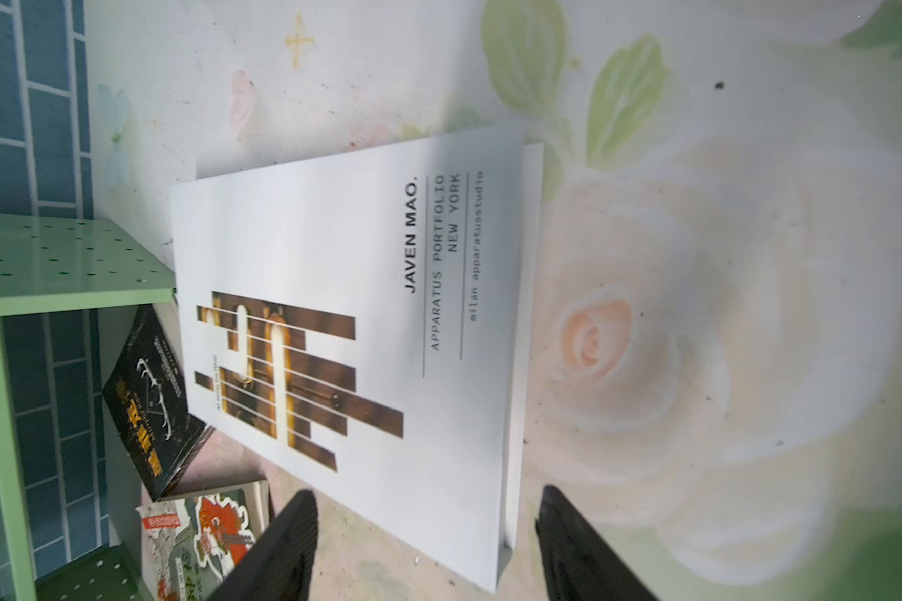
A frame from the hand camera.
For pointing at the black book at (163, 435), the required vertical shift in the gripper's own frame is down.
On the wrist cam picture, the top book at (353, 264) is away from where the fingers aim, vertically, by 30 mm up.
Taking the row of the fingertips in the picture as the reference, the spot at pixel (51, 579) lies below it.
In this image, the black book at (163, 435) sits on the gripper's left.
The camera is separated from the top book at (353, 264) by 165 mm.
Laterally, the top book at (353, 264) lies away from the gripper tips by 30 mm to the left.
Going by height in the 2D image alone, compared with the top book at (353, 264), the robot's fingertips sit lower.
